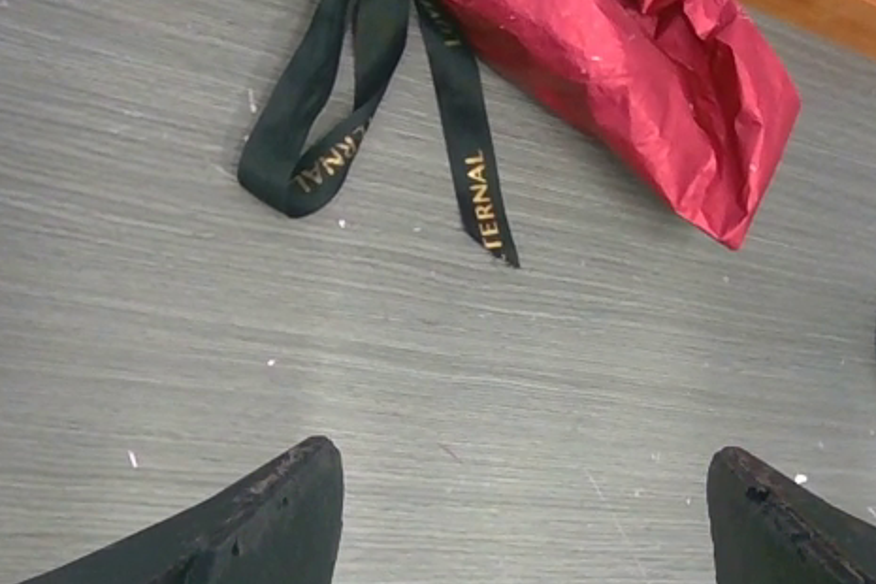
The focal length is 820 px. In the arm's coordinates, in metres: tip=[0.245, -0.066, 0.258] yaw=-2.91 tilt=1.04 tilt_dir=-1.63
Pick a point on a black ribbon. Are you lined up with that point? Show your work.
Black ribbon: pixel (292, 176)
Where the gripper would land if lowered straight down: (289, 445)
Offset right in the image: about -0.004 m
Offset up in the image: about 0.121 m
Image right, in the arm's axes = (cos(yaw), sin(yaw)) = (cos(-2.91), sin(-2.91)) = (-0.973, -0.230)
Image up, in the arm's axes = (-sin(yaw), cos(yaw)) = (0.230, -0.973)
Move = offset right * image right + offset up * image up = -0.004 * (-0.973, -0.230) + 0.121 * (0.230, -0.973) = (0.032, -0.117) m
Goal = tip + move = (0.245, -0.066) + (0.032, -0.117) = (0.277, -0.183) m
Distance to move = sqrt(0.032^2 + (-0.117)^2) = 0.121 m
Lined up (within 0.02 m)? 0.121 >= 0.02, so no
